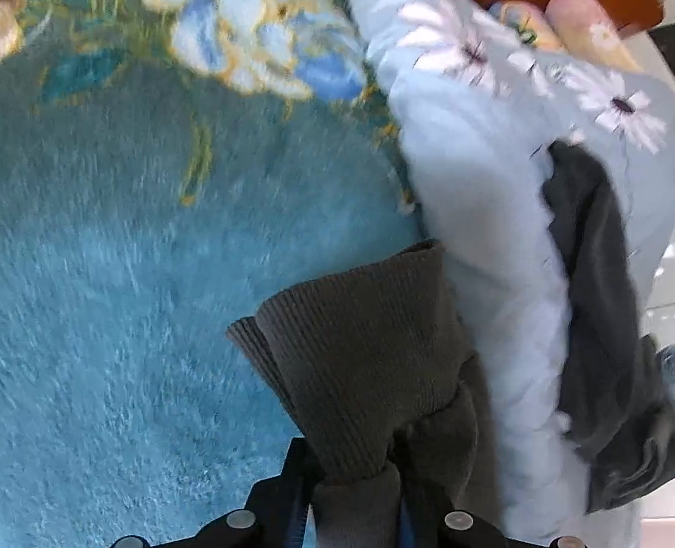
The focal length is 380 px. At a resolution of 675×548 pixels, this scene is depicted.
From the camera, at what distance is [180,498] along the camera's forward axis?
0.12m

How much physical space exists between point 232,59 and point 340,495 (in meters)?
0.24

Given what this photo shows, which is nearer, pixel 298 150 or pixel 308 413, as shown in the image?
pixel 308 413

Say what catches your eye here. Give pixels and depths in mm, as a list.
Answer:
- cuff (362, 359): 110 mm

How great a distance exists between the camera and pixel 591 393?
0.894 ft

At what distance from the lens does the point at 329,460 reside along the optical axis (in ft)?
0.32

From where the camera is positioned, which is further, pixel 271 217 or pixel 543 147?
pixel 543 147

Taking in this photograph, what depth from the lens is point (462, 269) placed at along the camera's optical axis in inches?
9.73

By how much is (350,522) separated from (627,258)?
0.40 metres

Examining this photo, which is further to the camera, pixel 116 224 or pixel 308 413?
pixel 116 224

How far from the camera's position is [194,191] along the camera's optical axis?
164 millimetres

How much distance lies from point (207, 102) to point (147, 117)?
0.119ft

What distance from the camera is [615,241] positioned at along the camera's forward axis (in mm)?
313

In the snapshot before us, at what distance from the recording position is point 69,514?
8.8 cm

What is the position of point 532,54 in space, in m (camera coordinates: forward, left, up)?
(0.483, -0.310, 0.383)

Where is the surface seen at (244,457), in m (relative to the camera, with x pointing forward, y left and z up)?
(0.142, 0.040, -0.077)

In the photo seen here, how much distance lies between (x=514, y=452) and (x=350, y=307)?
8.31 inches

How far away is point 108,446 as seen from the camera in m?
0.11
